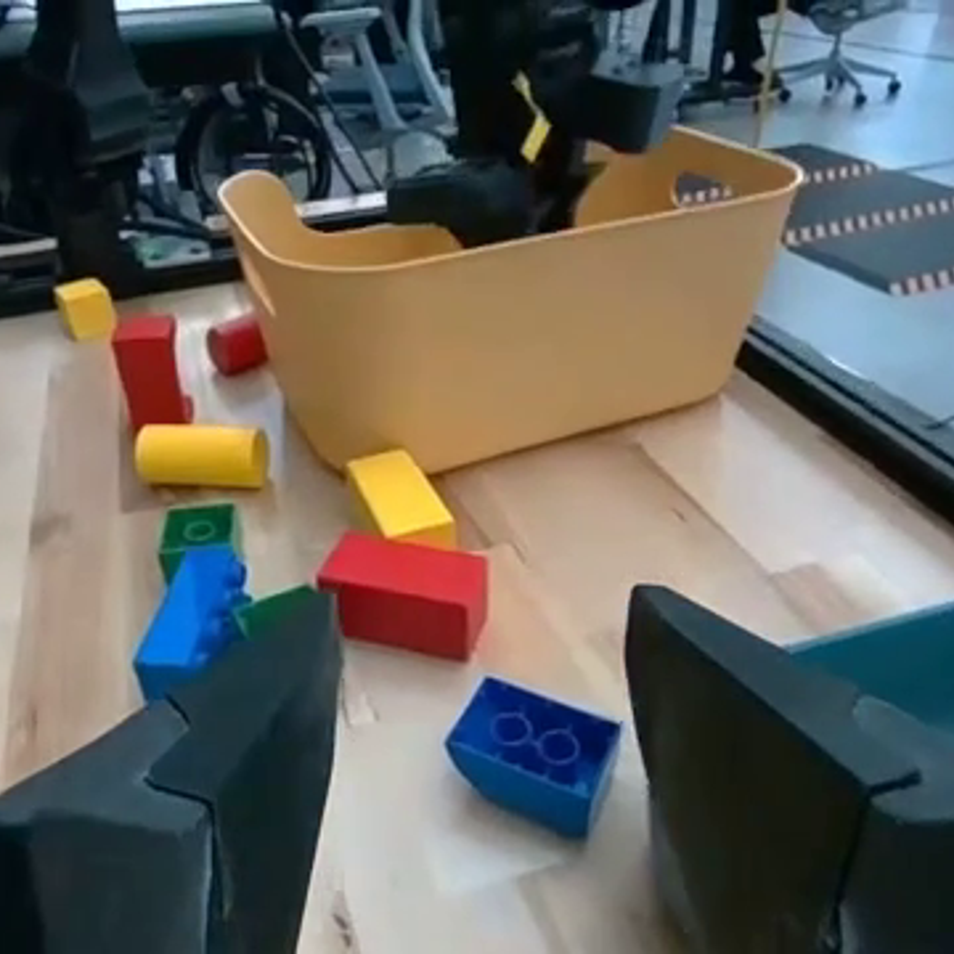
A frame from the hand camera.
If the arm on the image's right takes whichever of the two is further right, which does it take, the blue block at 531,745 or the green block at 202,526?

the blue block

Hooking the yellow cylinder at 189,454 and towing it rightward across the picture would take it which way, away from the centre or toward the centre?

toward the centre

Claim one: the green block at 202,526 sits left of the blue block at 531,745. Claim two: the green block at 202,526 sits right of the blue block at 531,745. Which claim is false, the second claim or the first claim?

the second claim

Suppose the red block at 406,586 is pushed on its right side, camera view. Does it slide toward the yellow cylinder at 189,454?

yes

